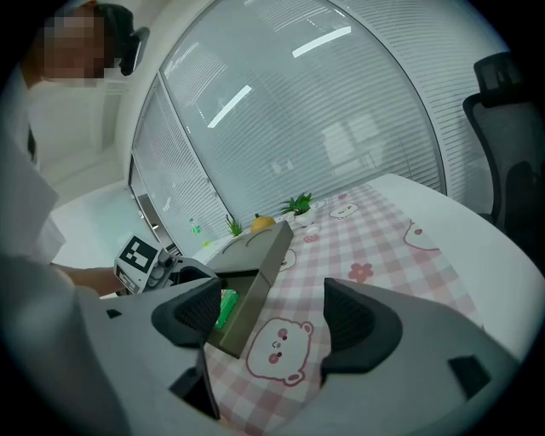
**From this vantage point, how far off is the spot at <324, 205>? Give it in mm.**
Estimated at 445 millimeters.

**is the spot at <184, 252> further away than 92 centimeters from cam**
yes

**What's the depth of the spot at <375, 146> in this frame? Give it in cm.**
It's 37.8 centimeters away.

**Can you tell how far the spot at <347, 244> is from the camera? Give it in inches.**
Around 8.4 inches.

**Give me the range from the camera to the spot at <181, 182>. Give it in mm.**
It's roughly 853 millimeters from the lens.

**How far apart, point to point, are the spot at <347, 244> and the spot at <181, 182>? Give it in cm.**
109.2 centimeters or so.

